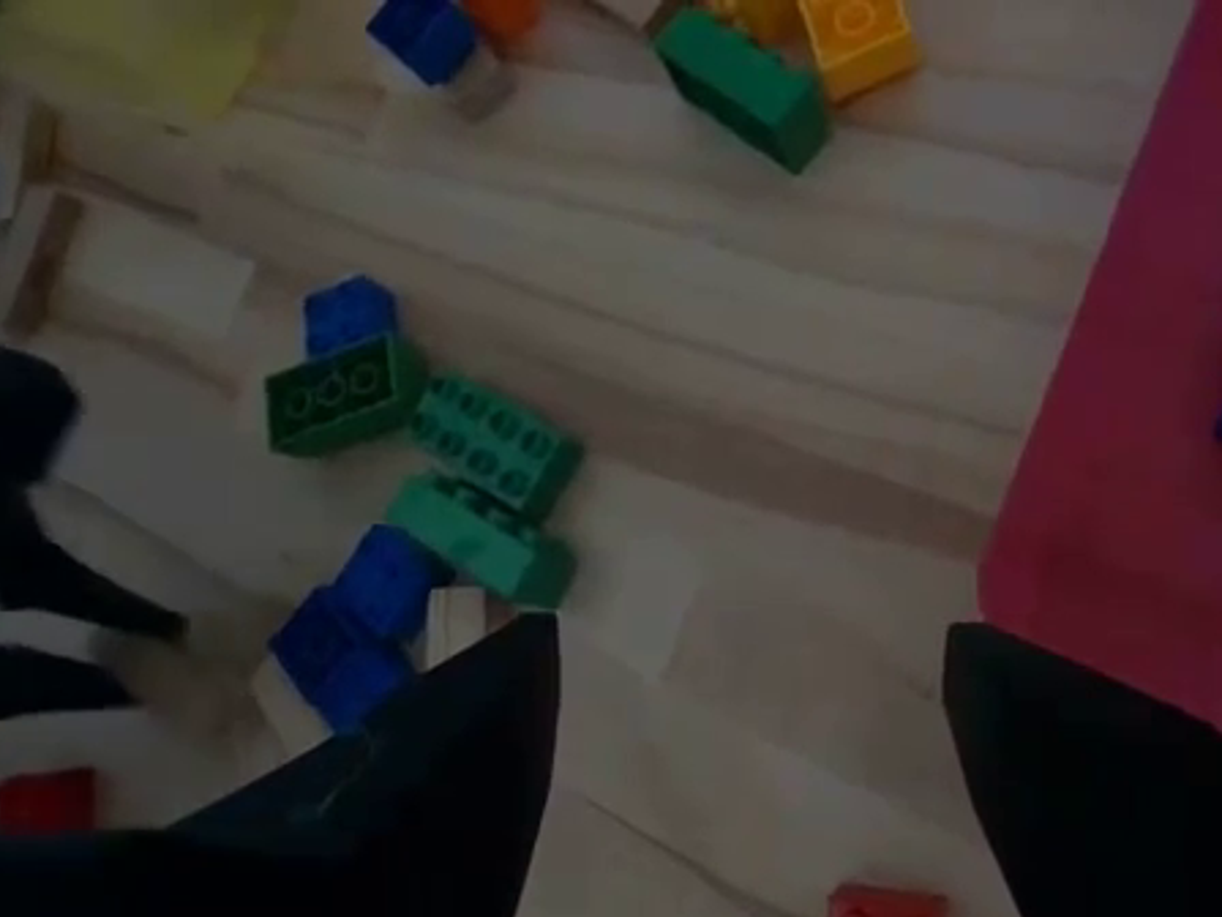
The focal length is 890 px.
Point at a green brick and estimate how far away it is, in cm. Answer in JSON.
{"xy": [516, 560], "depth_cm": 29.9}
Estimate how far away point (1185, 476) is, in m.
0.260
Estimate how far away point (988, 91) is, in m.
0.307
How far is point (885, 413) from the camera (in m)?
0.298
